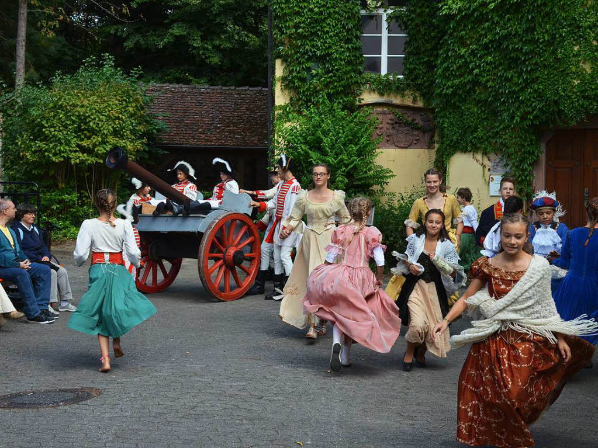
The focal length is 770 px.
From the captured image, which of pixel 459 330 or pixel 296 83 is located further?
pixel 296 83

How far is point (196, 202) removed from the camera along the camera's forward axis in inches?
415

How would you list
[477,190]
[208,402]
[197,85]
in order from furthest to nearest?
1. [197,85]
2. [477,190]
3. [208,402]

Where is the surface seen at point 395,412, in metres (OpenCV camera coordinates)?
(0.67, 1.30, 5.35)

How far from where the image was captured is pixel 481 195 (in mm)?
15423

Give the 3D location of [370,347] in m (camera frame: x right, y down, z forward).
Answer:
(0.59, 1.02, 6.41)

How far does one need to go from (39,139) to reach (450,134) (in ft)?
35.0

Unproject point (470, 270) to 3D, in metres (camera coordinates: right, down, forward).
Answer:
(1.04, 0.28, 4.70)

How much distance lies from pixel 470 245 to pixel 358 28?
624 cm

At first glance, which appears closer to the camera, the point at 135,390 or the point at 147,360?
the point at 135,390

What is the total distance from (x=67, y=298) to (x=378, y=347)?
5.04 metres

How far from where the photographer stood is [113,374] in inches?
255

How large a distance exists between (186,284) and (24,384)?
6.70 metres

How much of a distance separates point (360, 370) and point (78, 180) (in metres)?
15.9

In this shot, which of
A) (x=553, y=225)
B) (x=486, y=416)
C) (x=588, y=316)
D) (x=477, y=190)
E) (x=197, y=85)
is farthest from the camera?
(x=197, y=85)

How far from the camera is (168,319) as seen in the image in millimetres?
9273

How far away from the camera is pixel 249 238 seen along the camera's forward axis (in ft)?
35.9

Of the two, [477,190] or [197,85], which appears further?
[197,85]

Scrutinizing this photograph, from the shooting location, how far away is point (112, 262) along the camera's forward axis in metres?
6.82

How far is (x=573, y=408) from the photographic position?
5.53 meters

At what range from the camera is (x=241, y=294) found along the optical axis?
10.8 m

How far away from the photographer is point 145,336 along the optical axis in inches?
323

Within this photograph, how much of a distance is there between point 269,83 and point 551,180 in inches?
267
